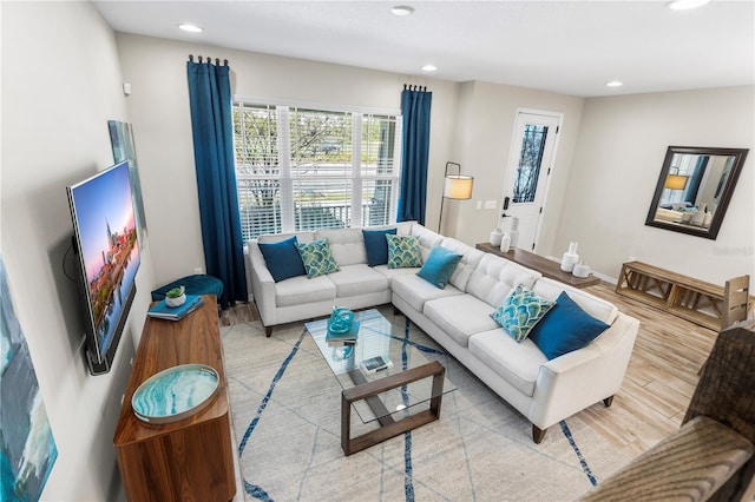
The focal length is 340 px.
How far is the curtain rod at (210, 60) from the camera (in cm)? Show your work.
Edge pixels: (187, 58), (228, 63)
Physical span ≈ 39.3 cm
Span in pixels = √((228 - 187)² + (63 - 58)²) = 41 px
Depth = focal length · physical span / span in pixels = 340 · 39.3 / 41 = 325.9 cm
